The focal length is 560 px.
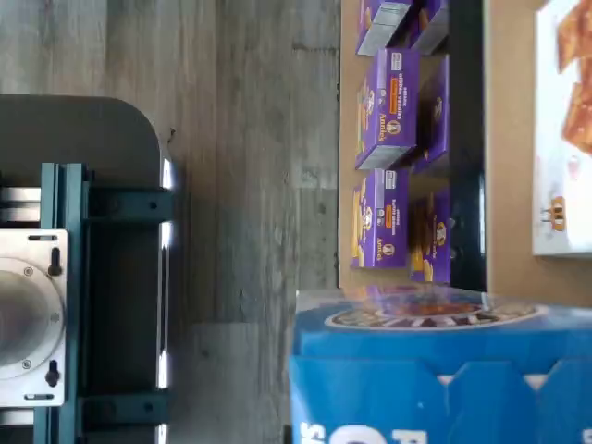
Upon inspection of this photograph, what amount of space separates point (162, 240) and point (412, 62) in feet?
1.375

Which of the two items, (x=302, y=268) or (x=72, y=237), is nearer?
(x=72, y=237)

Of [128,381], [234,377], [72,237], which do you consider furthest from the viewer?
[234,377]

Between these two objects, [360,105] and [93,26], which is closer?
[360,105]

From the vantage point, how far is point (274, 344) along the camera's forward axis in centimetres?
99.7

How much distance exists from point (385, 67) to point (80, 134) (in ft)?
1.343

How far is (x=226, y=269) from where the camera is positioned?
1002mm

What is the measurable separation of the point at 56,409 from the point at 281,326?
1.513 ft

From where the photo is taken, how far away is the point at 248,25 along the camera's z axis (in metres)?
1.038

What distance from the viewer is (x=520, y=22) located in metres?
0.318

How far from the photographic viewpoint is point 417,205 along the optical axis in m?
0.915

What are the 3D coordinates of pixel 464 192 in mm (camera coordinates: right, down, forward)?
(101, -25, 352)

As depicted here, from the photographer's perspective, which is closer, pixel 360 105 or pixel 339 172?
pixel 360 105

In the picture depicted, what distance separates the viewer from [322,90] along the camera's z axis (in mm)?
1039

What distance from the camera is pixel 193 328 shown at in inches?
38.95

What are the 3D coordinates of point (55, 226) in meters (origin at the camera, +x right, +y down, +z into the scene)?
(-0.268, -0.006, 0.606)

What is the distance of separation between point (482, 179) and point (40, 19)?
95.9 centimetres

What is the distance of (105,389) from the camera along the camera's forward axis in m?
0.646

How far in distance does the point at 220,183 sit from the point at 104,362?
1.443 ft

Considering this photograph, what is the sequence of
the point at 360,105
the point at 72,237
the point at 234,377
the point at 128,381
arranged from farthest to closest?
the point at 234,377
the point at 360,105
the point at 128,381
the point at 72,237

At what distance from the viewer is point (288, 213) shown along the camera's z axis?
1017 millimetres

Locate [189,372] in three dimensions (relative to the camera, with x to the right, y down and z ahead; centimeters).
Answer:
(-20.2, 24.6, 98.3)

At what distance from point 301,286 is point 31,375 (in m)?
0.511
